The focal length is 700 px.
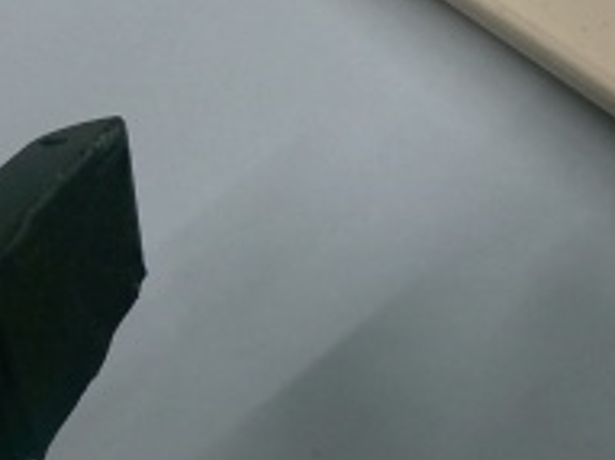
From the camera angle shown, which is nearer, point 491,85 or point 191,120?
point 491,85

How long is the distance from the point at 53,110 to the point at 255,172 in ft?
0.199

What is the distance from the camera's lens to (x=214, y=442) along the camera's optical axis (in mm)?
127

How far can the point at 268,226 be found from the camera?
14.2 centimetres

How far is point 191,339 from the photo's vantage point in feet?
0.451

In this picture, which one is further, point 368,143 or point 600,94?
point 368,143

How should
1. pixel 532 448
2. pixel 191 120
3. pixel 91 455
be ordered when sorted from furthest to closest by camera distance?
pixel 191 120
pixel 91 455
pixel 532 448

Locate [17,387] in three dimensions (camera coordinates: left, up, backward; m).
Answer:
(0.030, -0.016, -0.076)

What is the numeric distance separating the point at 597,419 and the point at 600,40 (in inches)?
2.80

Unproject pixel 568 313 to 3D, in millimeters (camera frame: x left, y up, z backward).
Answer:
(-44, -14, -116)

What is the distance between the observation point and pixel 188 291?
0.465 feet

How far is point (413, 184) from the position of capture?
13.5 cm

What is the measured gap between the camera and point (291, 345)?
0.426 feet

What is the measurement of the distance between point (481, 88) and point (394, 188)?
2.8cm

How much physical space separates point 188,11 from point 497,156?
0.293 ft

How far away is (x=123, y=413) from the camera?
0.445ft

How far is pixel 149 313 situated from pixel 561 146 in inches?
3.41

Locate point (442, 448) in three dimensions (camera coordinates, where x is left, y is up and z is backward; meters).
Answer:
(-0.022, -0.035, -0.114)

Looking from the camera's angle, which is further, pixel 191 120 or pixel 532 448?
pixel 191 120

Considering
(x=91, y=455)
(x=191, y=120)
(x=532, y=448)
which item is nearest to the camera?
(x=532, y=448)

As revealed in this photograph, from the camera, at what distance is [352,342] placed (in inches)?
4.97

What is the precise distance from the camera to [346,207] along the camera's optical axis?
0.138 meters

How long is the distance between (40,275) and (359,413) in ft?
0.204
